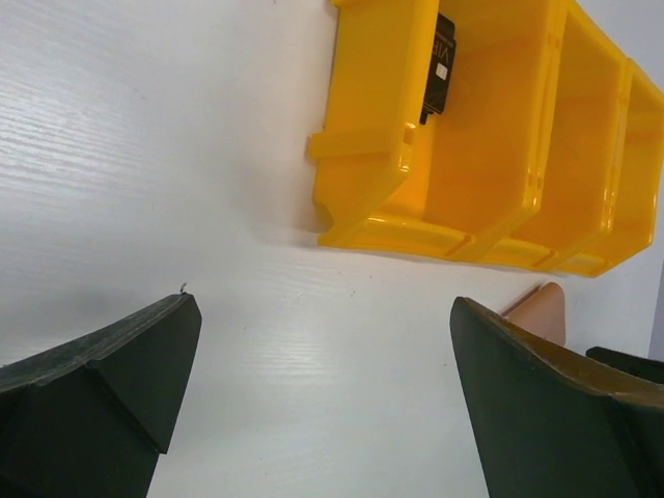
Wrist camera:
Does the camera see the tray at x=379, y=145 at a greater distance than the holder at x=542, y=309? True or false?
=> false
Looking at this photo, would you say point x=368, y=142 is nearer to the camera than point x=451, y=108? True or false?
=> true
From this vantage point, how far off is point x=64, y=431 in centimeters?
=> 7.8
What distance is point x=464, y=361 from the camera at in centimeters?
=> 13.1
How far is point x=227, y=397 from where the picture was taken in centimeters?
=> 24.5
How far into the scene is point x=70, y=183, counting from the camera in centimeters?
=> 19.0
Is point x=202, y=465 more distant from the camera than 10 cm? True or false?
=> true
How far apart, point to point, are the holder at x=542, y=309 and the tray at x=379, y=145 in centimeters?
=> 30.7
